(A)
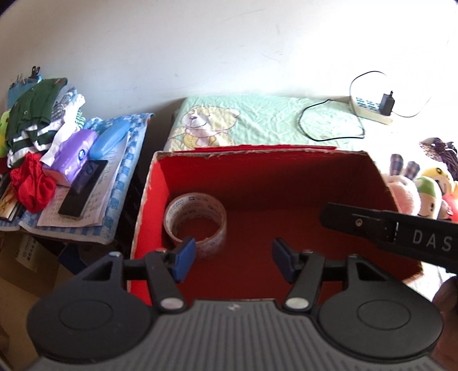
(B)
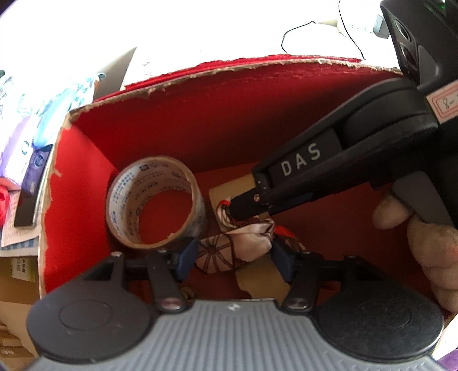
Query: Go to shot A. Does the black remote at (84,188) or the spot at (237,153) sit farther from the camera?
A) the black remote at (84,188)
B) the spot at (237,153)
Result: A) the black remote at (84,188)
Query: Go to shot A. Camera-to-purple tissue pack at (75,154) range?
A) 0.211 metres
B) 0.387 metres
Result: B) 0.387 metres
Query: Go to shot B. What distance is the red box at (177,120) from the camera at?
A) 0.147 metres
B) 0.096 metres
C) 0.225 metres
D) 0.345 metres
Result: A) 0.147 metres
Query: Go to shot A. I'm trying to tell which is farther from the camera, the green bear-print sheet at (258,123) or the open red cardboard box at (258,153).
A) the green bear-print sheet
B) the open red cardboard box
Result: A) the green bear-print sheet
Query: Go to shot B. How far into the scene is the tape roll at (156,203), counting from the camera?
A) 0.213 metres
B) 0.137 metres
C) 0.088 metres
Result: A) 0.213 metres
